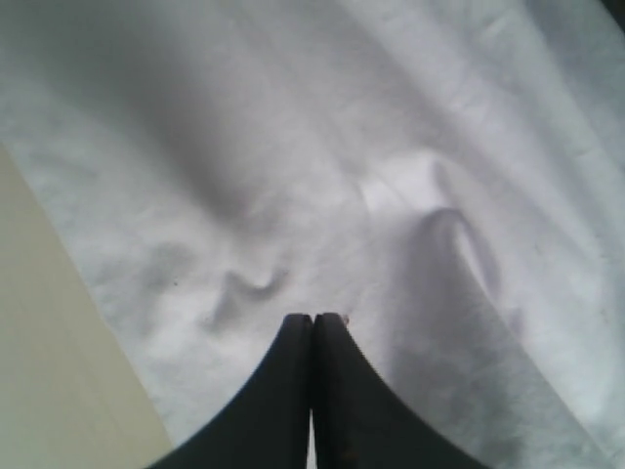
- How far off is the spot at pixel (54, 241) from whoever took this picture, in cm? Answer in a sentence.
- The z-distance from the camera to the spot at pixel (54, 241) is 17.1 cm.
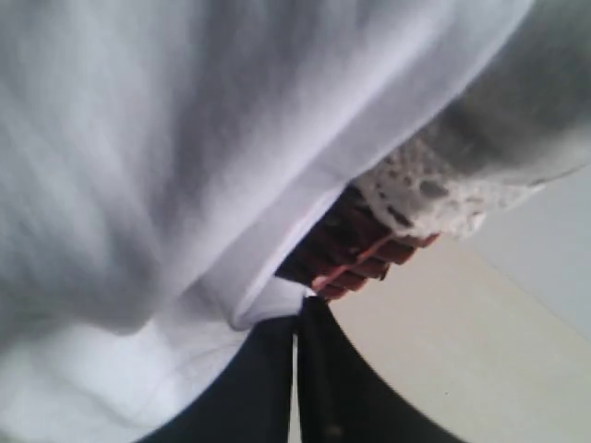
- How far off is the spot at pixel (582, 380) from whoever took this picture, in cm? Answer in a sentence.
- The z-distance from the camera to the spot at pixel (582, 380) is 54.0 cm.
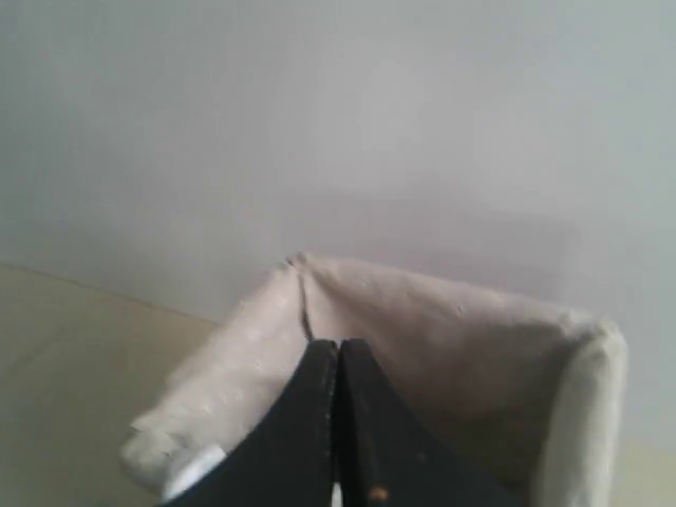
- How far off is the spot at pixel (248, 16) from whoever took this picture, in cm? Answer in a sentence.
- The z-distance from the camera to the spot at pixel (248, 16) is 45.9 cm.
